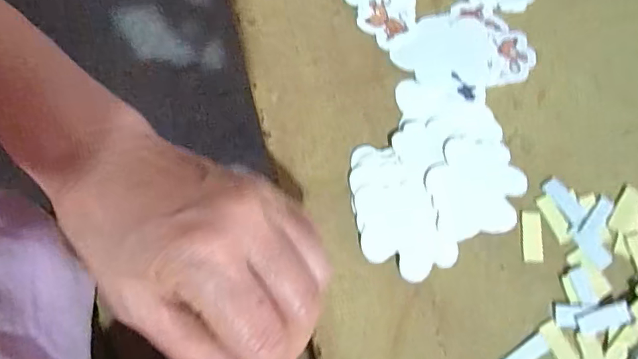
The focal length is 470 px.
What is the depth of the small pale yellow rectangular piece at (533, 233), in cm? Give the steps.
Opposite edges: (530, 210), (533, 263)
Physical size ≈ 3.0 cm
Size in the image = √((533 - 530)² + (263 - 210)²) = 53 px
Depth = focal length × physical size / size in the image = 470 × 3.0 / 53 = 26.6 cm
